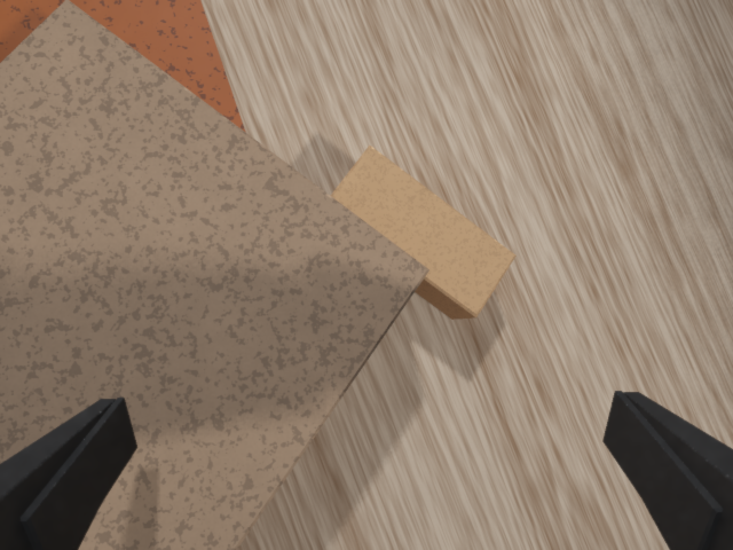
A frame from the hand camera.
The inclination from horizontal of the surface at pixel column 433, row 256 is 0 degrees.
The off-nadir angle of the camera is 11 degrees.
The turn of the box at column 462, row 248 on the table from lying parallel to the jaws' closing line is 36 degrees.
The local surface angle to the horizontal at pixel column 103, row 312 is 0 degrees.
